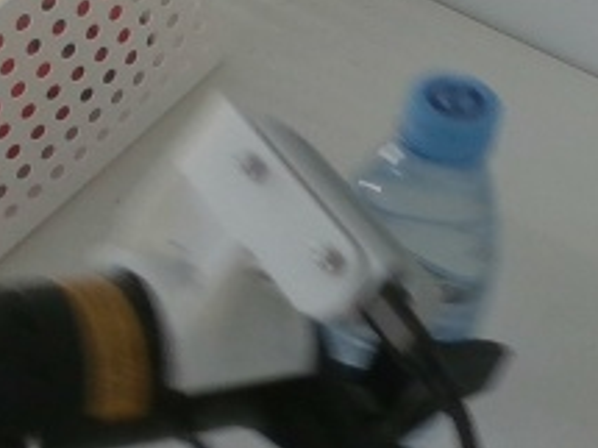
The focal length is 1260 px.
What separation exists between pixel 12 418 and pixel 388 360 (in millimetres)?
112

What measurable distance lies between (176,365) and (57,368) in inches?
1.46

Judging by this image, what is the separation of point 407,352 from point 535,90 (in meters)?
0.33

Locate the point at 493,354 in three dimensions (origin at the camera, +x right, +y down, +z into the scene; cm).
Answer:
(7.1, 4.8, 45.5)

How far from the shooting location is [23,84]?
0.58 metres

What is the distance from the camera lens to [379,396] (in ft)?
1.30

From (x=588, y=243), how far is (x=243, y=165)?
0.958ft

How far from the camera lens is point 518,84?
664 millimetres

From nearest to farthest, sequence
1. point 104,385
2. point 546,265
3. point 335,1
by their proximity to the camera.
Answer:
point 104,385
point 546,265
point 335,1

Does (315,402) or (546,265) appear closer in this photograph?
(315,402)

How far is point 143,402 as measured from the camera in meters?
0.37

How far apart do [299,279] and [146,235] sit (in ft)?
0.22

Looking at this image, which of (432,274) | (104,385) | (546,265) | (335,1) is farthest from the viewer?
(335,1)

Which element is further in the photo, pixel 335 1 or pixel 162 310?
pixel 335 1

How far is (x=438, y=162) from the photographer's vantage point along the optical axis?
405 millimetres

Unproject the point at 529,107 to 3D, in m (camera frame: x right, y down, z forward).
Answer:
(0.121, -0.062, 0.655)

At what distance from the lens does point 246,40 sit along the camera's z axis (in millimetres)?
710

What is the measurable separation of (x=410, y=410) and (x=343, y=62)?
0.33 meters

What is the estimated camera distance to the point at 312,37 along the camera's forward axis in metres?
0.70

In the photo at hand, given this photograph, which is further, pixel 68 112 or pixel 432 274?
pixel 68 112

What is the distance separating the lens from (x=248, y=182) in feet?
1.17

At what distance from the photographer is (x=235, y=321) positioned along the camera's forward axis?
1.253 ft

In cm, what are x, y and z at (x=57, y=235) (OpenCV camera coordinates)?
(-12.2, 0.6, 64.6)
